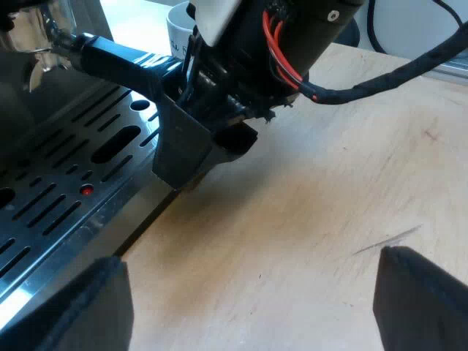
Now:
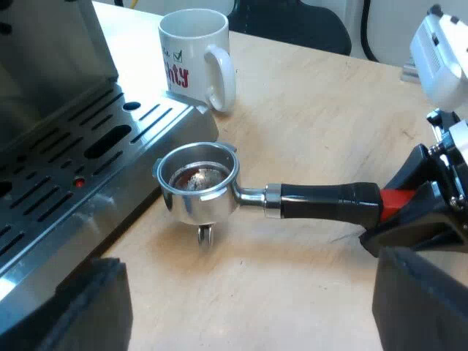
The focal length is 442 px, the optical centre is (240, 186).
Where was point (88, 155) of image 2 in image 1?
[96, 159]
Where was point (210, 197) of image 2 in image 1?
moved
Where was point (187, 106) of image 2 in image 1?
hidden
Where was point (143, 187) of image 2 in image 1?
[155, 194]
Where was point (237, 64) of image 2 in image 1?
hidden
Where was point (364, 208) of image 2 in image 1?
moved
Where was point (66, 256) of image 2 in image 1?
[75, 272]
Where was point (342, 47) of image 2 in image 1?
[350, 37]
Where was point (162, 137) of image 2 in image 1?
hidden
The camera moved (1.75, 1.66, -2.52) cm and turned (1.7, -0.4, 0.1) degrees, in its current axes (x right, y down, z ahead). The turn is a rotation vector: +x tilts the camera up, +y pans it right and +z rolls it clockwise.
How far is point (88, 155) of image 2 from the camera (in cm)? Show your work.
Same point in image 1: (96, 159)
Lens distortion: small
With the camera's turn undone = (96, 159) rotated by (-1.7, 0.4, -0.1) degrees = (100, 172)
Disparity in y = 172 - 155 = 17 px
Pixels from centre = 172 - 186 = -14 px
Depth = (focal length × move down - pixels from centre × move ahead) / disparity = (442 × 1.66 - (-14) × (-2.52)) / 17 = (733.72 - 35.28) / 17 = 698.44 / 17 = 41.1 cm
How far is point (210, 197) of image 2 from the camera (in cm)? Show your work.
Same point in image 1: it moved, so can't triangulate
Depth by eye ≈ 31.7 cm
